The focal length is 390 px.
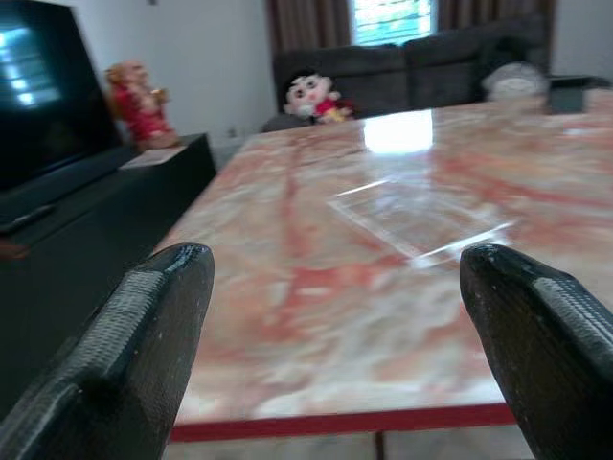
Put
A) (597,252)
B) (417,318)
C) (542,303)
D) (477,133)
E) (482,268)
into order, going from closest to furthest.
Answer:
(542,303) < (482,268) < (417,318) < (597,252) < (477,133)

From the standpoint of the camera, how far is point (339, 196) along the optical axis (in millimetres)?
528

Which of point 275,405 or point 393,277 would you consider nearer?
point 275,405

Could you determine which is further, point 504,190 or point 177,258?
point 504,190

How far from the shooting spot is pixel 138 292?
0.066 metres

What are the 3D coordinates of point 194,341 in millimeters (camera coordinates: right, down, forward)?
(-27, 26, 90)

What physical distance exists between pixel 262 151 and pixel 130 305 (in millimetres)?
832

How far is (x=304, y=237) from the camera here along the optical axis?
1.422ft

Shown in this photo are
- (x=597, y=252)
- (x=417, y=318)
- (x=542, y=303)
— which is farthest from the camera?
(x=597, y=252)

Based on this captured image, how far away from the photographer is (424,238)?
15.22 inches

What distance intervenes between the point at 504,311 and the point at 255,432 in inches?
7.55

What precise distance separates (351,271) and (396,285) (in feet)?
0.151

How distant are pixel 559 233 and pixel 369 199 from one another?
21.5 cm

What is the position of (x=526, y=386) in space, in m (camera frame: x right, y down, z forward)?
(0.041, 0.030, 0.073)

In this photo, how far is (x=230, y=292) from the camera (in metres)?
0.351

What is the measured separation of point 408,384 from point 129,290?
0.659 ft

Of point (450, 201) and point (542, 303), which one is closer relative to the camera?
point (542, 303)

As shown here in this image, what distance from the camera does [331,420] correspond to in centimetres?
21.7

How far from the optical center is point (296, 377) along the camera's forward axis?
0.247m

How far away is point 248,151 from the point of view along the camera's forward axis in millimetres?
887

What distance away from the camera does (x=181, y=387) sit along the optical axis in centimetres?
7.8

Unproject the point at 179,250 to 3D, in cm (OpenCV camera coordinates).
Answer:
(-3.0, 0.5, 8.8)

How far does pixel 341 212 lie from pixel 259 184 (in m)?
0.215
